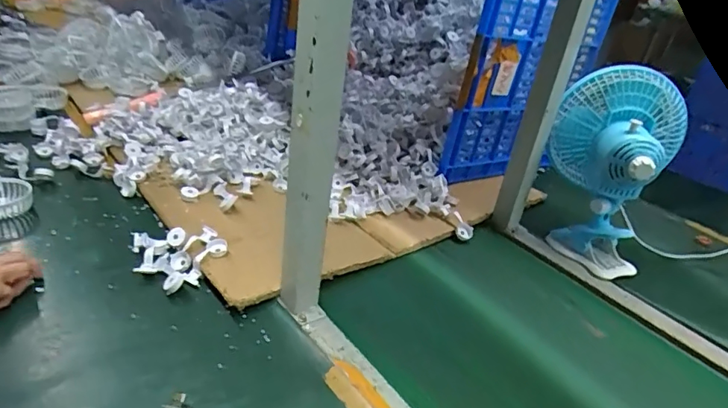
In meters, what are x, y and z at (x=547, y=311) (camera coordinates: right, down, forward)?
(0.269, 0.159, 0.737)

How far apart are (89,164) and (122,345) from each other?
419 millimetres

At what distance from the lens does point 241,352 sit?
591mm

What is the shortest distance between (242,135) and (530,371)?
630 millimetres

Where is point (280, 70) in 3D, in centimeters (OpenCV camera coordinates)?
(-19.3, -30.8, 115.4)

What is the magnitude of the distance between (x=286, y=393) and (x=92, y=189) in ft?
1.734

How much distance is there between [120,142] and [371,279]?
20.69 inches

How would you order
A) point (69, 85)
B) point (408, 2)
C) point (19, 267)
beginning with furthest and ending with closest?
point (408, 2)
point (69, 85)
point (19, 267)

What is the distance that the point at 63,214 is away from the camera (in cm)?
77.5

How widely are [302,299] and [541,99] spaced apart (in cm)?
46.2

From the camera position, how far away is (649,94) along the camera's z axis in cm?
76.0

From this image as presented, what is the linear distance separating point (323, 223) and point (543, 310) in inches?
14.66

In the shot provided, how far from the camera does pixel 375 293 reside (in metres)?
0.737

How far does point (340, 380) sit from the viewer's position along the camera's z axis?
1.849ft

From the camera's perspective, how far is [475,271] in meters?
0.792

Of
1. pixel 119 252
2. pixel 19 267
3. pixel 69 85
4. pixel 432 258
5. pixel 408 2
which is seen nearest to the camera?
pixel 19 267

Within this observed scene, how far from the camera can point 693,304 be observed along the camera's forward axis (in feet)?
2.553

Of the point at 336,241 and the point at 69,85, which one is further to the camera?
the point at 69,85

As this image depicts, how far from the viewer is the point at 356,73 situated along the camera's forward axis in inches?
46.84

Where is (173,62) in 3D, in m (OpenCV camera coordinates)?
(-0.472, -0.350, 1.241)

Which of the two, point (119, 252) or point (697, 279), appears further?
point (697, 279)

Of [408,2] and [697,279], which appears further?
[408,2]

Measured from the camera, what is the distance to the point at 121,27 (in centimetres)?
115.7
